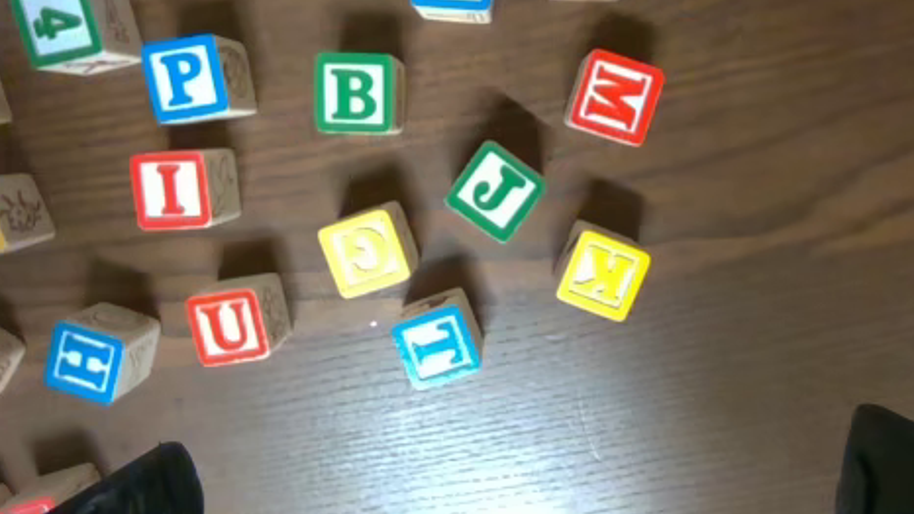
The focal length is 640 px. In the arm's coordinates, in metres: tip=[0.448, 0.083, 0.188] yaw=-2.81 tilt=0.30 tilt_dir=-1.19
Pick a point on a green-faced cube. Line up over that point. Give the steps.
Green-faced cube: pixel (499, 189)
Spot straight below the gripper: (508, 267)
Gap right in the image ~ -0.003 m
Gap up in the image ~ 0.037 m
Image right, in the arm's axes = (cos(yaw), sin(yaw)) = (cos(-2.81), sin(-2.81)) = (-0.946, -0.326)
Image up, in the arm's axes = (-sin(yaw), cos(yaw)) = (0.326, -0.946)
Move = gap right * image right + gap up * image up = -0.003 * (-0.946, -0.326) + 0.037 * (0.326, -0.946) = (0.015, -0.034) m
New position = tip + move = (0.448, 0.083) + (0.015, -0.034) = (0.463, 0.049) m
Distance to move = sqrt(0.015**2 + (-0.034)**2) = 0.037 m
Lined up before the move (within 0.02 m)? 0.037 >= 0.02, so no
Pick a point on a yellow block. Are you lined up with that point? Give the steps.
Yellow block: pixel (609, 265)
Spot straight below the gripper: (508, 267)
Gap right in the image ~ 0.040 m
Gap up in the image ~ 0.006 m
Image right, in the arm's axes = (cos(yaw), sin(yaw)) = (cos(-2.81), sin(-2.81)) = (-0.946, -0.326)
Image up, in the arm's axes = (-sin(yaw), cos(yaw)) = (0.326, -0.946)
Move = gap right * image right + gap up * image up = 0.040 * (-0.946, -0.326) + 0.006 * (0.326, -0.946) = (-0.036, -0.019) m
New position = tip + move = (0.448, 0.083) + (-0.036, -0.019) = (0.412, 0.064) m
Distance to move = sqrt((-0.036)**2 + (-0.019)**2) = 0.041 m
Lined up (within 0.02 m)? 0.041 >= 0.02, so no
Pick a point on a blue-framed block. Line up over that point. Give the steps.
Blue-framed block: pixel (85, 350)
Spot straight below the gripper: (508, 267)
Gap right in the image ~ -0.178 m
Gap up in the image ~ -0.032 m
Image right, in the arm's axes = (cos(yaw), sin(yaw)) = (cos(-2.81), sin(-2.81)) = (-0.946, -0.326)
Image up, in the arm's axes = (-sin(yaw), cos(yaw)) = (0.326, -0.946)
Move = gap right * image right + gap up * image up = -0.178 * (-0.946, -0.326) + (-0.032) * (0.326, -0.946) = (0.158, 0.088) m
New position = tip + move = (0.448, 0.083) + (0.158, 0.088) = (0.606, 0.171) m
Distance to move = sqrt(0.158**2 + 0.088**2) = 0.181 m
Lined up before the move (within 0.02 m)? 0.181 >= 0.02, so no
